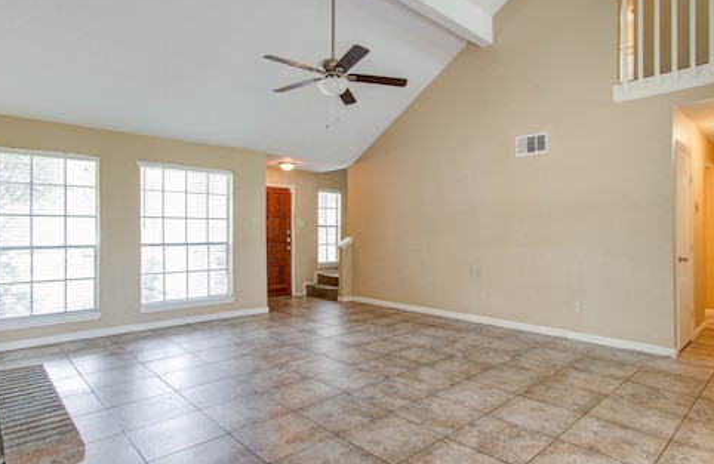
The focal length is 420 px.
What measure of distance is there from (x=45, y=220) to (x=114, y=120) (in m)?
1.45

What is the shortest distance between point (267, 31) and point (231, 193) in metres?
2.71

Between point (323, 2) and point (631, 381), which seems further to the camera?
point (323, 2)

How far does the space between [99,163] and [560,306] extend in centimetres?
603

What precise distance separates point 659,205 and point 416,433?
3569 mm

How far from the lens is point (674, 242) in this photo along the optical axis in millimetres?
4346

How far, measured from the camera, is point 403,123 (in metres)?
7.06

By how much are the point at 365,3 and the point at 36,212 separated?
179 inches

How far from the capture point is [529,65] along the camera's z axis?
17.6 ft

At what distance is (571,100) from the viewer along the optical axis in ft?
16.4

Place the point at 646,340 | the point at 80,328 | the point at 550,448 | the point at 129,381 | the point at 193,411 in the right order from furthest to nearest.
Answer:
1. the point at 80,328
2. the point at 646,340
3. the point at 129,381
4. the point at 193,411
5. the point at 550,448

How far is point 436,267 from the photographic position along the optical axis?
656 centimetres

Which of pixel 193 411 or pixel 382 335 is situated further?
pixel 382 335

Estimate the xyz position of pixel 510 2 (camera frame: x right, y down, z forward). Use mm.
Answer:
(2018, -3024, 5545)

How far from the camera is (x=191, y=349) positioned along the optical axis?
190 inches

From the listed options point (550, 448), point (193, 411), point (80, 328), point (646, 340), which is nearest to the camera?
point (550, 448)

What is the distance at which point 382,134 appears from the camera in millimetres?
7389

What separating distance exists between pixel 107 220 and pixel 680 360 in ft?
22.0

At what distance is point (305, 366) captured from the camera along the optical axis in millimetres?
4157

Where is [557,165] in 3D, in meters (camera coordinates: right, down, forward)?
(2.45, -0.81, 5.14)

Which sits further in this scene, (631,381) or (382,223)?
(382,223)

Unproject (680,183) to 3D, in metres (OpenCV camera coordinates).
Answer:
(3.48, -0.53, 4.52)

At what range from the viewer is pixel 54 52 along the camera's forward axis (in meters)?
4.17
